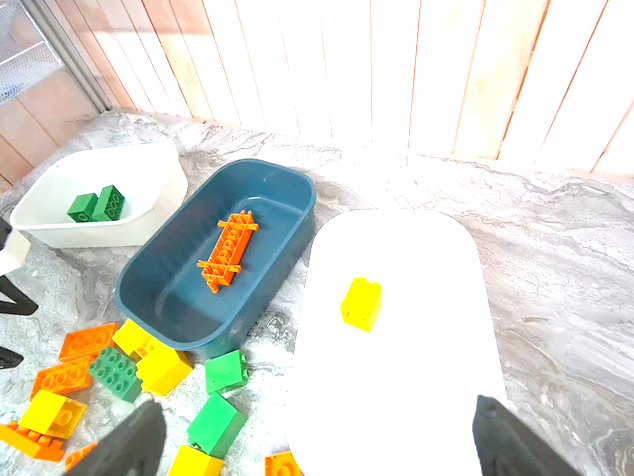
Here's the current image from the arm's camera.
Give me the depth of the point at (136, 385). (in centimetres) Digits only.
34.4
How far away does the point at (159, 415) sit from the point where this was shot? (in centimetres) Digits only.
9.0
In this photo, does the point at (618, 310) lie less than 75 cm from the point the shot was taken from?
yes
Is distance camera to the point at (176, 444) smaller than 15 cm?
no
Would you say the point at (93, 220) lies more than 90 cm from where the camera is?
no
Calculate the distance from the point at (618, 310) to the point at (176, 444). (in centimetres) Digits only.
45.7
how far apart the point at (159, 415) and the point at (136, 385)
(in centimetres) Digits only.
31.2
